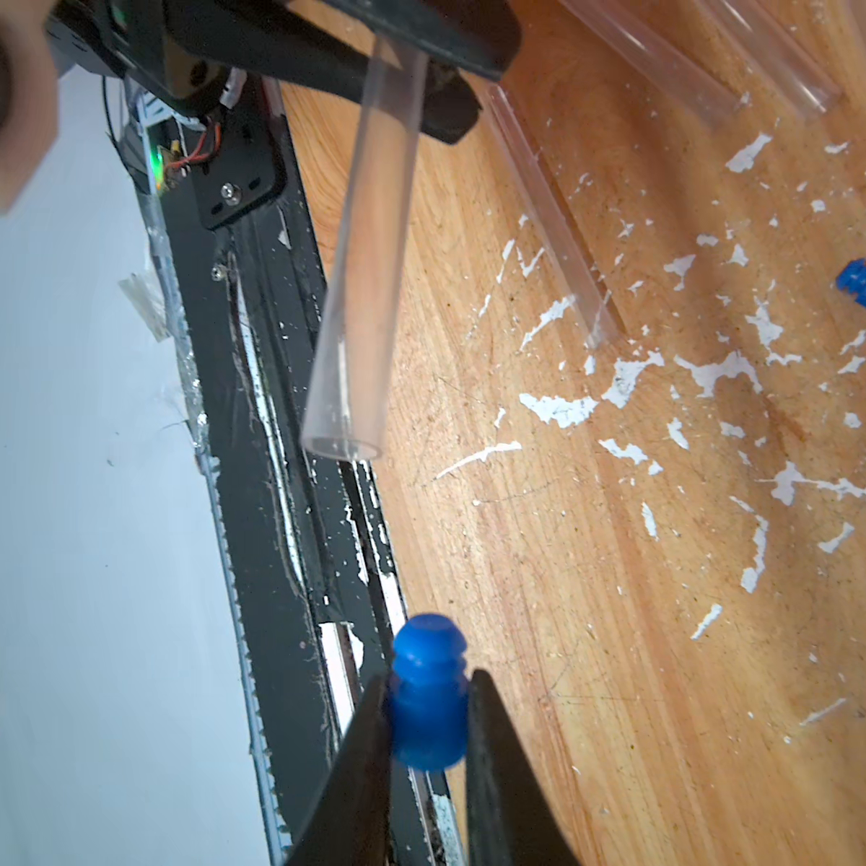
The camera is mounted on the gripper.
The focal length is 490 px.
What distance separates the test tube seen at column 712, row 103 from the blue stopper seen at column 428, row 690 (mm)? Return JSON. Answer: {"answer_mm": 274}
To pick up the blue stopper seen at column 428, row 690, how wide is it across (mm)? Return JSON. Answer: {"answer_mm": 14}
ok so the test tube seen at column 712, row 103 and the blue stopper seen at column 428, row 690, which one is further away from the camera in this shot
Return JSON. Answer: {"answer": "test tube"}
